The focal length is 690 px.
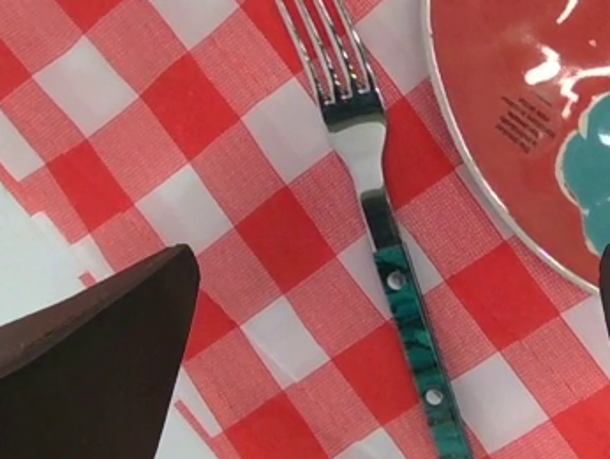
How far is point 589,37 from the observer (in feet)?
0.704

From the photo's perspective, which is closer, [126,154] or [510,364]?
[510,364]

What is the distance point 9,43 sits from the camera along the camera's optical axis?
0.283 m

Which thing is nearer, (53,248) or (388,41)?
(388,41)

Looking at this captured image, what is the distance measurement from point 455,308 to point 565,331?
4.0cm

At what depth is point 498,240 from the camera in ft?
0.795

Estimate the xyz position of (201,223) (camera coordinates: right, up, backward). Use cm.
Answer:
(-4.0, 0.3, -28.2)

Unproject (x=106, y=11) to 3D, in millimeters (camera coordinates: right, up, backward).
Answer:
(-76, 85, -275)

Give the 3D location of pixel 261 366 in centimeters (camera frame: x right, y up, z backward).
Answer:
(-1.6, -5.4, -28.5)

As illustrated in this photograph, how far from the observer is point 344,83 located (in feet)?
0.829

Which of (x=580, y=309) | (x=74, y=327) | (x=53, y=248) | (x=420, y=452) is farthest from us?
(x=53, y=248)

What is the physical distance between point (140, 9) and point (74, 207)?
3.32 inches

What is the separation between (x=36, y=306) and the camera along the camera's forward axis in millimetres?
319

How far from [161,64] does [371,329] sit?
0.130 metres

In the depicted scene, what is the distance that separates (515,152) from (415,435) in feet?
0.386

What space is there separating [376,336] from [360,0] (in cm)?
12.5

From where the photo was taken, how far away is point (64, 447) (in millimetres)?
101

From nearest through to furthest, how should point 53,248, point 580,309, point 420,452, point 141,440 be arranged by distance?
1. point 141,440
2. point 580,309
3. point 420,452
4. point 53,248

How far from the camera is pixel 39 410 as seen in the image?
9.5 cm

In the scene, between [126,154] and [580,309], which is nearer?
[580,309]

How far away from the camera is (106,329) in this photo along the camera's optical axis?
11.3 centimetres

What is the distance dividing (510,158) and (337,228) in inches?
2.87

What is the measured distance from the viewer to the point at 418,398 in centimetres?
25.9
